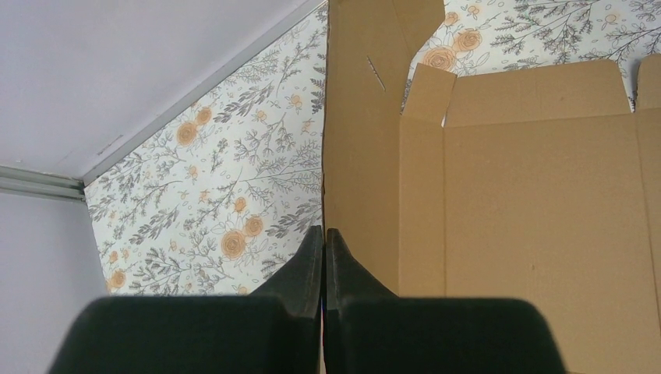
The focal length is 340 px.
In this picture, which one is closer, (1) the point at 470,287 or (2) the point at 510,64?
(1) the point at 470,287

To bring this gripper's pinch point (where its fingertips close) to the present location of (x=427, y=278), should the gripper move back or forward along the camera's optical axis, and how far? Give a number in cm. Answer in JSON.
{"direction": "forward", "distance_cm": 20.9}

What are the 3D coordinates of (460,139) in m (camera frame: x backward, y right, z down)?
(-0.379, 0.145, -0.058)

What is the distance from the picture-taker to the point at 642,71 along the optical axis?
331mm

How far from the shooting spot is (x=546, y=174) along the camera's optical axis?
349mm

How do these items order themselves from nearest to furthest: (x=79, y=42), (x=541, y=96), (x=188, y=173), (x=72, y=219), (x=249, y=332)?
(x=249, y=332) → (x=541, y=96) → (x=79, y=42) → (x=188, y=173) → (x=72, y=219)

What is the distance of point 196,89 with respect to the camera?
1.785ft

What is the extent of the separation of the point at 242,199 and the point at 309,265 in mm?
393

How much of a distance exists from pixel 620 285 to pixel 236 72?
54.2 centimetres

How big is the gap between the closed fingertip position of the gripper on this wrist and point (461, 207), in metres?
0.261

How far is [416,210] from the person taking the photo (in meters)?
0.375

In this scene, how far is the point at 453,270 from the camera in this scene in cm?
35.6

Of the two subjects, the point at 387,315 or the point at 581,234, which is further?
the point at 581,234

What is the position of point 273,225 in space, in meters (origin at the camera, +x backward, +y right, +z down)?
(-0.448, -0.078, 0.046)

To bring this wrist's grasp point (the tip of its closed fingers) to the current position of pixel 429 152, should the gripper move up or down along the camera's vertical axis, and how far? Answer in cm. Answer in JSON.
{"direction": "up", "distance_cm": 6.3}

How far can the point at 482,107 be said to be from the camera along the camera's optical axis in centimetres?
37.9

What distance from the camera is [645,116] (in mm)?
325

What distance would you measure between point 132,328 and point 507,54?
44.8 centimetres

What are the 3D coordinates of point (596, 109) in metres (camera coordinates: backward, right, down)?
(-0.340, 0.272, -0.084)

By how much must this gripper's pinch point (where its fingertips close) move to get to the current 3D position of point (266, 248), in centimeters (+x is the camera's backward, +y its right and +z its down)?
(-29.6, -8.4, 5.8)

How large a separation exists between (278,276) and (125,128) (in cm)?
61.1

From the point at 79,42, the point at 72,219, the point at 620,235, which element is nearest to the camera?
the point at 620,235

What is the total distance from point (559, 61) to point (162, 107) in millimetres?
574

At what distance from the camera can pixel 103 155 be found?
594 mm

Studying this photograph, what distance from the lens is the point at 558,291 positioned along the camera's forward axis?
1.086 ft

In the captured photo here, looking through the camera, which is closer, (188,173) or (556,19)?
(556,19)

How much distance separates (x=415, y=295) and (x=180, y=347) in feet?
1.161
